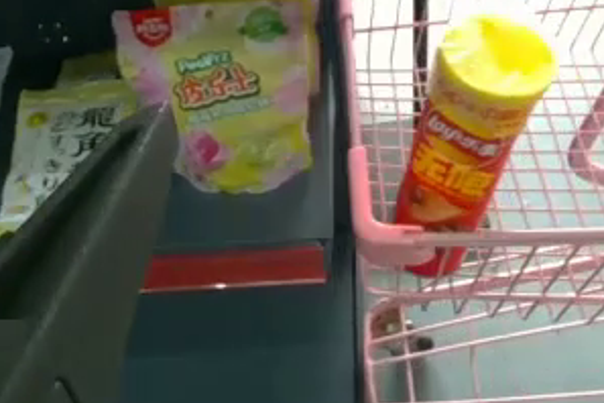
Confirm or deny: the yellow lid is wider than 6 inches. (Y/N)
=> N
distance from camera to the yellow lid?
=> approximately 15 inches
